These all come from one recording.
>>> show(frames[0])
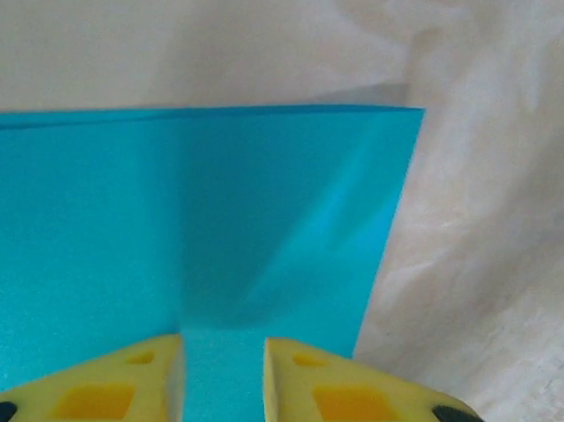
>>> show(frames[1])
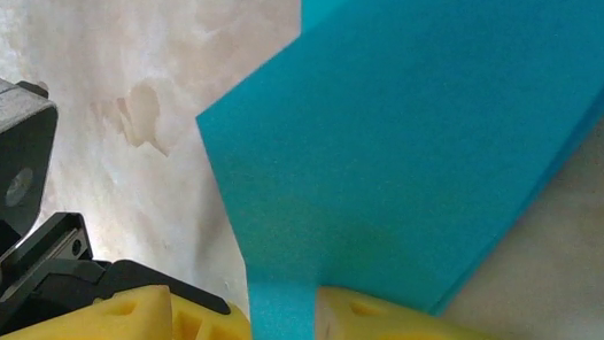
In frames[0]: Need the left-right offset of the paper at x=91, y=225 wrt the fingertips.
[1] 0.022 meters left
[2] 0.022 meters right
1
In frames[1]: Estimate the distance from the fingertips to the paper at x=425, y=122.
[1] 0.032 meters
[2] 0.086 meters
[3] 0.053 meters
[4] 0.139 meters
3
